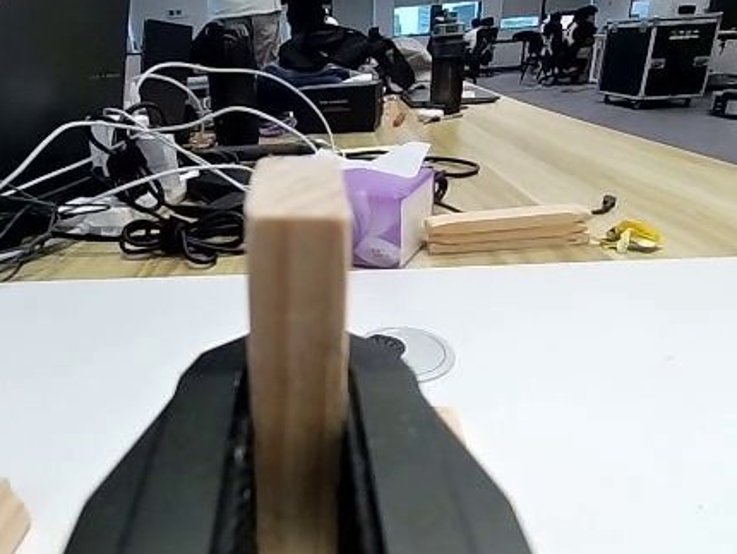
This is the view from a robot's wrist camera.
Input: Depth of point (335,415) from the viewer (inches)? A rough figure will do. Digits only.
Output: 3
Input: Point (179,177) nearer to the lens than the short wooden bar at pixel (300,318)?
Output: no
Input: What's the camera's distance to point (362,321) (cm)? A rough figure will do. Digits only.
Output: 28
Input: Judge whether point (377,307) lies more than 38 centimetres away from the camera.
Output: no
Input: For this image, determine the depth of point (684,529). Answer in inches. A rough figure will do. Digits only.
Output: 7
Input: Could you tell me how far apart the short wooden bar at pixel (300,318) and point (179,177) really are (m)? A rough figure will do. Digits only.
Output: 0.50
